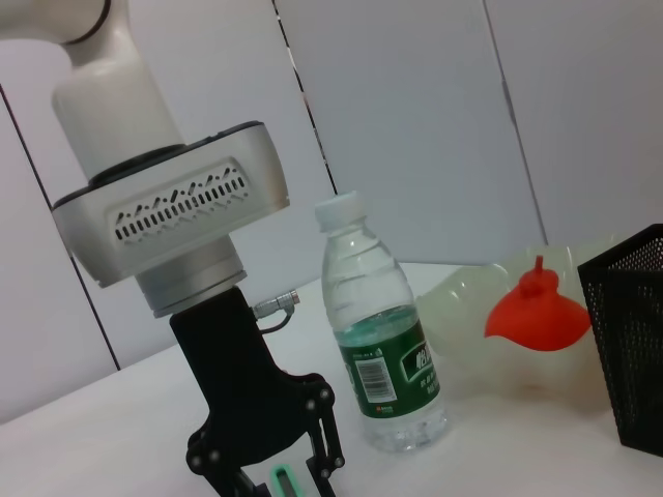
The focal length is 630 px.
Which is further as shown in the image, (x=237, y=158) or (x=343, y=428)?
(x=343, y=428)

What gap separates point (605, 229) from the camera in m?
0.626

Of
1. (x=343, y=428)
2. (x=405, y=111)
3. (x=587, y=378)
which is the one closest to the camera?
(x=587, y=378)

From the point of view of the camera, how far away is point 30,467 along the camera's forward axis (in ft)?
2.068

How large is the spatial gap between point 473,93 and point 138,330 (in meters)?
0.566

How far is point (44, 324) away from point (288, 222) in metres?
0.380

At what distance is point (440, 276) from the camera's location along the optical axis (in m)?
0.816

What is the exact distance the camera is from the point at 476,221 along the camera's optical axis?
78.1 cm

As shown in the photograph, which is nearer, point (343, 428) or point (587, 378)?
point (587, 378)

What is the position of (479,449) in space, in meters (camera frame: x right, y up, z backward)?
(0.091, -0.129, -0.408)

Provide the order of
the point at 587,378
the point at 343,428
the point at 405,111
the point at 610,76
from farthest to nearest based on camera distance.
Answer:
the point at 405,111 > the point at 610,76 > the point at 343,428 > the point at 587,378

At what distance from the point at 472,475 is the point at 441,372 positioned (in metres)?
0.156

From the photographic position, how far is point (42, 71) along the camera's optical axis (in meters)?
0.834

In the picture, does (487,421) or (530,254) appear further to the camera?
(530,254)

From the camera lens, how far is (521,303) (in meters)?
0.468

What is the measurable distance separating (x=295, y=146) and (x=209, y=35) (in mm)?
206

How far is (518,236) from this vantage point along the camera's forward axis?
729 millimetres

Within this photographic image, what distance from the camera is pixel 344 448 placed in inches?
18.34

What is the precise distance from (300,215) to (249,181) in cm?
70.9

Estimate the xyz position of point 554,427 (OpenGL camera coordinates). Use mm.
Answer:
(138, -114, -405)

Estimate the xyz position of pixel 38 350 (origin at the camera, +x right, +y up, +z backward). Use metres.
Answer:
(-0.402, -0.135, -0.850)

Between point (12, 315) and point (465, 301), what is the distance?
608mm

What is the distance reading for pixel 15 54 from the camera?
81.8cm
